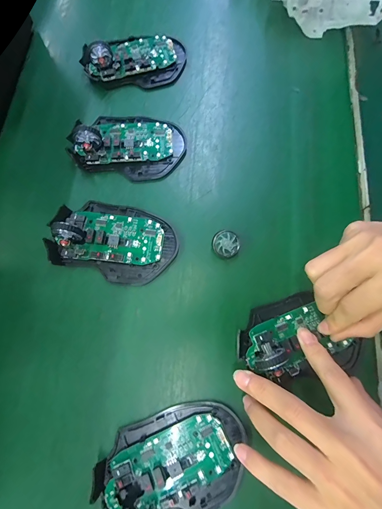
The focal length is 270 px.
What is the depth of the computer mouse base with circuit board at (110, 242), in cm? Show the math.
Endpoints: (49, 221), (174, 260)
Actual span ≈ 11.7 cm
Span in pixels = √((174 − 49)² + (260 − 221)²) = 131 px
Depth = focal length × actual span ÷ span in pixels = 270 × 11.7 ÷ 131 = 24.1 cm
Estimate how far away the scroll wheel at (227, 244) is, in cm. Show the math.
Endpoints: (225, 230), (225, 259)
Actual span ≈ 2.7 cm
Span in pixels = 259 − 230 = 29 px
Depth = focal length × actual span ÷ span in pixels = 270 × 2.7 ÷ 29 = 25.1 cm
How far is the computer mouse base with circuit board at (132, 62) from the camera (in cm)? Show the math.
Endpoints: (79, 62), (186, 53)
Actual span ≈ 12.3 cm
Span in pixels = √((186 − 79)² + (62 − 53)²) = 107 px
Depth = focal length × actual span ÷ span in pixels = 270 × 12.3 ÷ 107 = 31.0 cm
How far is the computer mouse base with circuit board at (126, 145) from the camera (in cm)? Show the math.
Endpoints: (66, 149), (186, 149)
Actual span ≈ 12.2 cm
Span in pixels = 186 − 66 = 120 px
Depth = focal length × actual span ÷ span in pixels = 270 × 12.2 ÷ 120 = 27.4 cm
